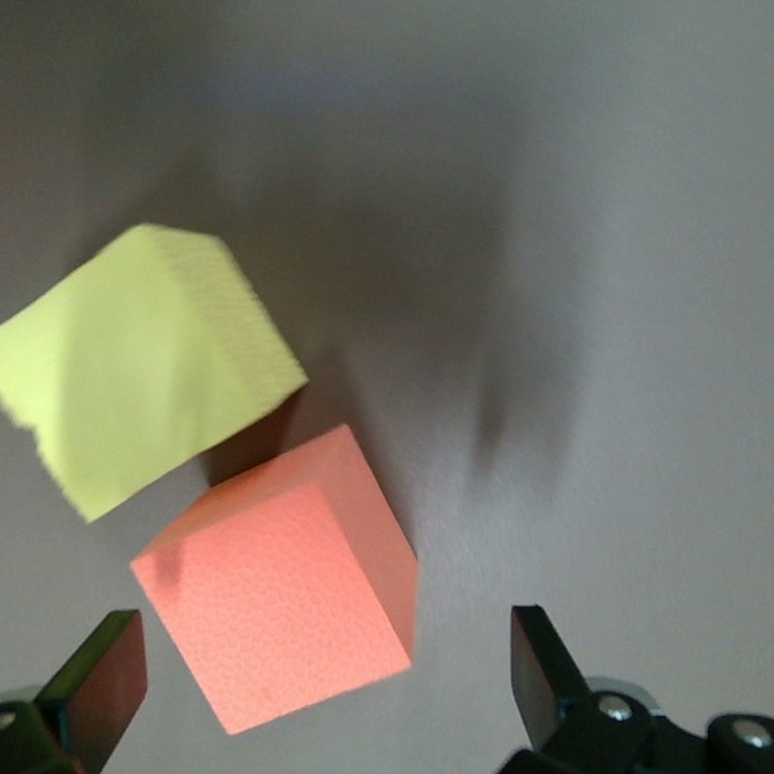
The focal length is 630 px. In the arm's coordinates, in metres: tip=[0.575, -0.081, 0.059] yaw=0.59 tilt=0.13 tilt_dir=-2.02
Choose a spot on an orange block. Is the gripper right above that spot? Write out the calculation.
Orange block: pixel (278, 584)
Where the gripper would land: (333, 601)
Error right in the picture ≈ -0.015 m
Error up in the picture ≈ 0.004 m
Picture right, in the arm's axes = (cos(yaw), sin(yaw)) = (cos(0.59), sin(0.59)) = (0.831, 0.556)
Picture up, in the arm's axes = (-sin(yaw), cos(yaw)) = (-0.556, 0.831)
Move = error right × picture right + error up × picture up = -0.015 × (0.831, 0.556) + 0.004 × (-0.556, 0.831) = (-0.015, -0.005) m
Target = tip + move = (0.575, -0.081) + (-0.015, -0.005) = (0.560, -0.086) m
Length of the move = √((-0.015)² + (-0.005)²) = 0.016 m
Lined up (within 0.02 m)? 0.016 < 0.02, so yes
